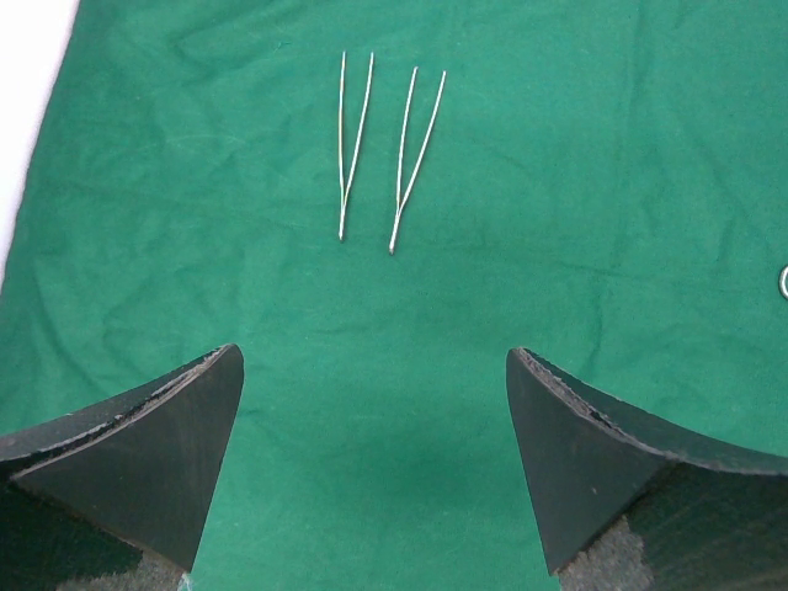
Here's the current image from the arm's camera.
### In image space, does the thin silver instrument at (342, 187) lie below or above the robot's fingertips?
In the 2D image, the thin silver instrument at (342, 187) is above the robot's fingertips.

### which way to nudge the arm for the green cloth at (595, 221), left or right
The answer is right.

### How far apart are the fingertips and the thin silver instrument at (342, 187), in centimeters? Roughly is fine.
21 cm.

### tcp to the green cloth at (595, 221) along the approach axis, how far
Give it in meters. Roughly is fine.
Looks like 0.17 m.

